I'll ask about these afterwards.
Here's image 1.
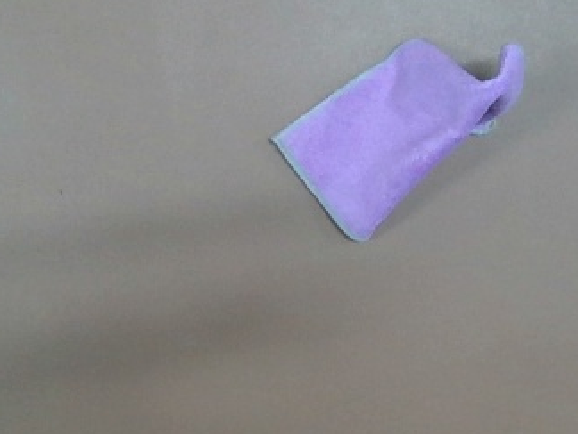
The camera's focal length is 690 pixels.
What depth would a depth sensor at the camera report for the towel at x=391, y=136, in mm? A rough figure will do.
593
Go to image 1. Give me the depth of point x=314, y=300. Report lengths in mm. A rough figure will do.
635
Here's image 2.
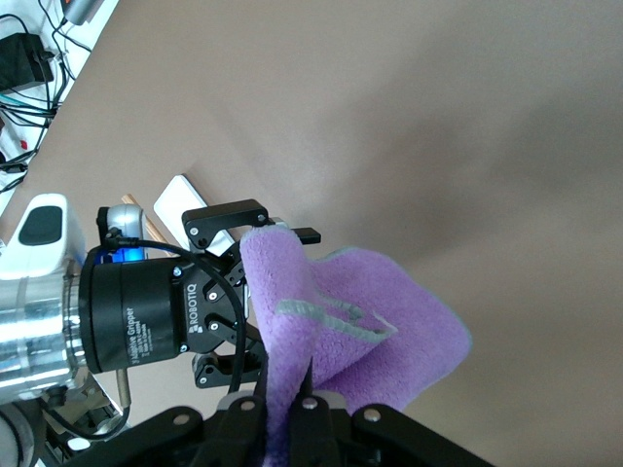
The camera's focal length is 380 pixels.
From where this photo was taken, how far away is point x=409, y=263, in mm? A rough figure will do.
504
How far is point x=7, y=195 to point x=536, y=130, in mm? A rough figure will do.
1130
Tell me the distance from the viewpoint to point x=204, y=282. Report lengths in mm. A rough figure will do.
253
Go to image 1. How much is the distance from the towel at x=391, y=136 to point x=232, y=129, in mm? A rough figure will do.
139
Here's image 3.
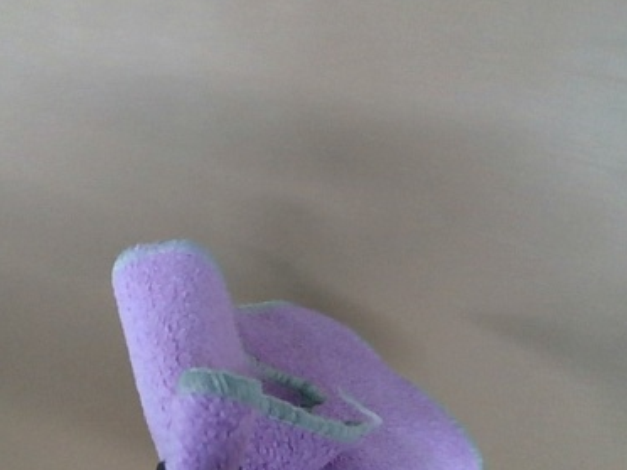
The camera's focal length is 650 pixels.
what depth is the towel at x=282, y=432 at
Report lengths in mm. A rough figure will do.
152
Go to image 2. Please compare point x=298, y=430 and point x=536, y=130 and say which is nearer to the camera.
point x=298, y=430
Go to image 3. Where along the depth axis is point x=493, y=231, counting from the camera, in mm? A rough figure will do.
414
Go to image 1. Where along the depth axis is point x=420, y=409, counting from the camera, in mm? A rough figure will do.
646
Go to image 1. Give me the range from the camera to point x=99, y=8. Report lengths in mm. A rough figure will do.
601
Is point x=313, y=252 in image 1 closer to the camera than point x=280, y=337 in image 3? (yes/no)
No
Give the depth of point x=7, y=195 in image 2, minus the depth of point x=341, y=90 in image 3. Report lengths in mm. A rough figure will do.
497
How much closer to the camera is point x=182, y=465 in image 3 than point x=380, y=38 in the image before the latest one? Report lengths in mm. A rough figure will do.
303
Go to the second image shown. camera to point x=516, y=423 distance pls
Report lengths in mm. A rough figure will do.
512
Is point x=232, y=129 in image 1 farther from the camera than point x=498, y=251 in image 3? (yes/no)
Yes
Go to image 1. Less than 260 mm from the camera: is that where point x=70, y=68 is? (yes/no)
No
